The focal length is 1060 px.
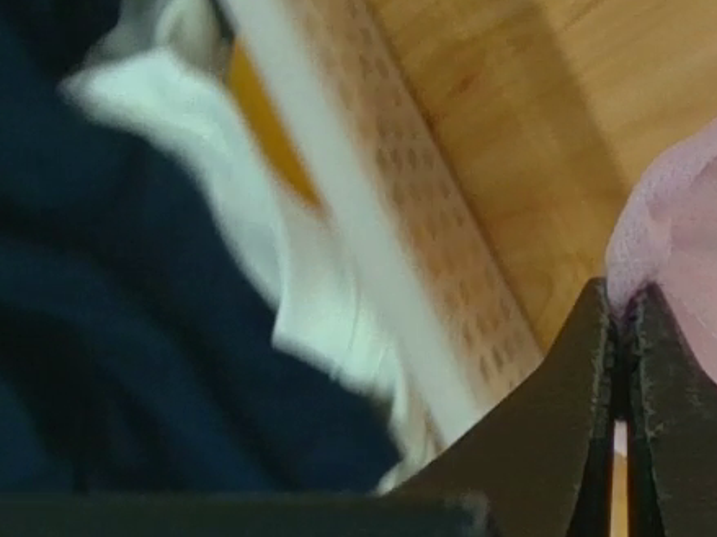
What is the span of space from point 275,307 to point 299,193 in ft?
0.102

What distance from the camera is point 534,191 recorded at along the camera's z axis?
1.112 ft

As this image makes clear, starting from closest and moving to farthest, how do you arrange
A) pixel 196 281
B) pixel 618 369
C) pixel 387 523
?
1. pixel 387 523
2. pixel 618 369
3. pixel 196 281

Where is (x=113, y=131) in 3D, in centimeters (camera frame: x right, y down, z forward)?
(-6.2, -3.7, 30.1)

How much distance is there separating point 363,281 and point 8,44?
107 millimetres

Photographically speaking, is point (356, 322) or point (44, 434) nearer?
point (356, 322)

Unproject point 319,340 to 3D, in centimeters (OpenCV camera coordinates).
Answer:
(-0.8, 1.7, 27.6)

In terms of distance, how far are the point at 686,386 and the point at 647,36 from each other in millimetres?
225

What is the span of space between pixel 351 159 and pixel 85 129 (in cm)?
8.3

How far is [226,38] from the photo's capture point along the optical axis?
31.5 centimetres

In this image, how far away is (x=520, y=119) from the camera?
0.336m

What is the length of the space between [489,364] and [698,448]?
0.692 ft

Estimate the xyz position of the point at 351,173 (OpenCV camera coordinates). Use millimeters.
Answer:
(-1, -22, 249)

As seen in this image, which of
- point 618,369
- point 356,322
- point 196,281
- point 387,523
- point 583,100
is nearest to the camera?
point 387,523

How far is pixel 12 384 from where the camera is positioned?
0.987ft

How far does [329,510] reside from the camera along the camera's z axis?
0.117ft

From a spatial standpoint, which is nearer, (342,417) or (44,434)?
(342,417)

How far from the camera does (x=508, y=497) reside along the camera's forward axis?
0.257 ft

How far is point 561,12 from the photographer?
12.55 inches

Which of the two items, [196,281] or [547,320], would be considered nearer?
[196,281]

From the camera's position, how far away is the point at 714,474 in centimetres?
7.9

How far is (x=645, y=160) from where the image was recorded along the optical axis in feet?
1.031
